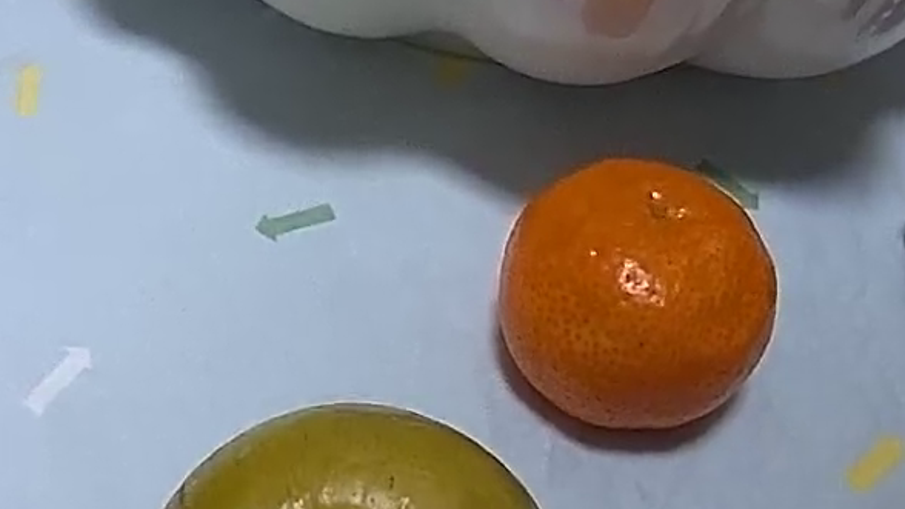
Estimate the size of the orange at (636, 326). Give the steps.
True span ~ 4.1 cm
Opposite edges: (632, 426), (643, 160)
Span in the image = sqrt((643 - 632)**2 + (426 - 160)**2) = 266 px
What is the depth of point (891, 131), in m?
0.197
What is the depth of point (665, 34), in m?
0.148
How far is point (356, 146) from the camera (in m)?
0.190
